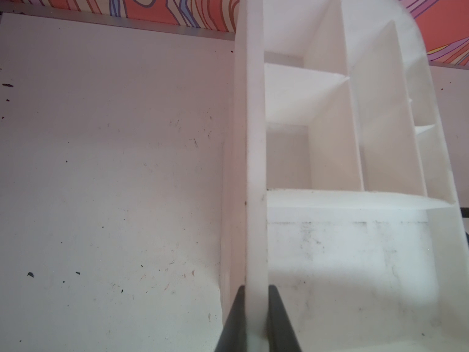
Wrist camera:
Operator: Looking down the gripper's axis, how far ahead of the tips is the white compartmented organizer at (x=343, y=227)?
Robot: 7.2 centimetres
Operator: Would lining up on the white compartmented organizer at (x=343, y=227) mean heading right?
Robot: yes
